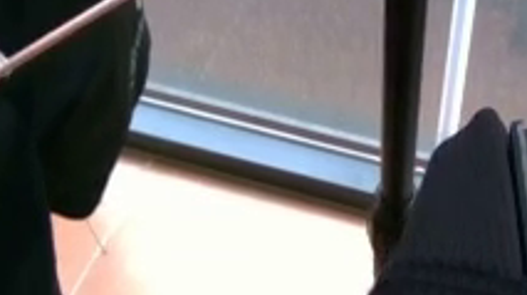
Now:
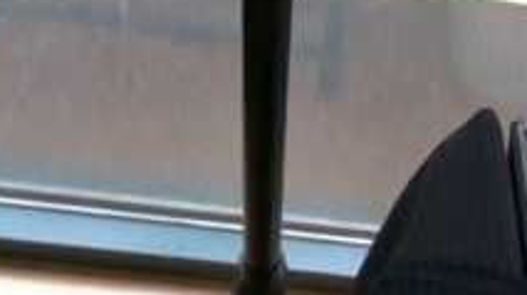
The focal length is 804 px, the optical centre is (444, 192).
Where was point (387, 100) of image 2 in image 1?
out of view
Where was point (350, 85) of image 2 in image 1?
out of view
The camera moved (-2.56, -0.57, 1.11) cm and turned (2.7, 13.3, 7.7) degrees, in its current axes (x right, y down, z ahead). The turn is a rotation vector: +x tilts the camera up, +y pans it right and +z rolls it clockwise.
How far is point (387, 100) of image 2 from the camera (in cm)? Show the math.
Match in image 1: out of view, so can't triangulate
Depth by eye ≈ 117.4 cm
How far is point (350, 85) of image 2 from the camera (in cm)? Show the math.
Match in image 1: out of view, so can't triangulate
Depth by eye ≈ 115.1 cm
